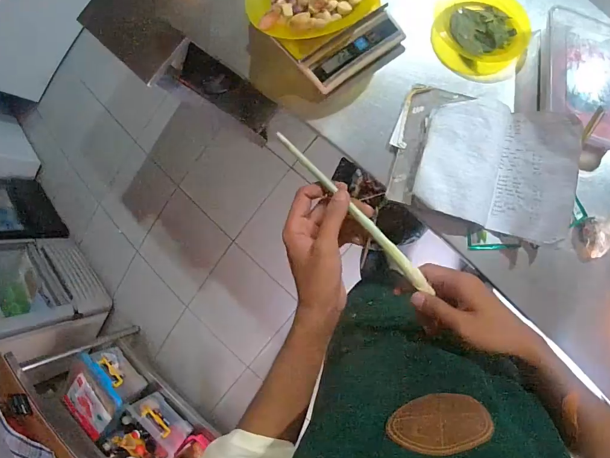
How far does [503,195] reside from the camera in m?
0.52

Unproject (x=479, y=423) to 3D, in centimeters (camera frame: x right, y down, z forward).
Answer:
(12.8, 14.6, 22.7)

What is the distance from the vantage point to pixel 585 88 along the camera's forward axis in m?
0.42

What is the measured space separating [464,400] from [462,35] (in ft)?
1.84

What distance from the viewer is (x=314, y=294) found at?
374 mm

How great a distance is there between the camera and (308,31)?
50.4 centimetres

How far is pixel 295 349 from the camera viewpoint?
0.37 meters

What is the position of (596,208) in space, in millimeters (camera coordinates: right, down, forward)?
(472, -46, 467)

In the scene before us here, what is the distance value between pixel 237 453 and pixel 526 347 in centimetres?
34.1

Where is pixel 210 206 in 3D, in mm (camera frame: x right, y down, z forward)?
(-418, -104, 1599)

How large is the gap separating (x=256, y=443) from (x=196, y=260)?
1365 mm

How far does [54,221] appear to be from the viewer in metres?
1.96

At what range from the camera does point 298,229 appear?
1.298 ft

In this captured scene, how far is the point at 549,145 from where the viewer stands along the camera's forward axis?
1.470ft

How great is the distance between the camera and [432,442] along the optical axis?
220mm
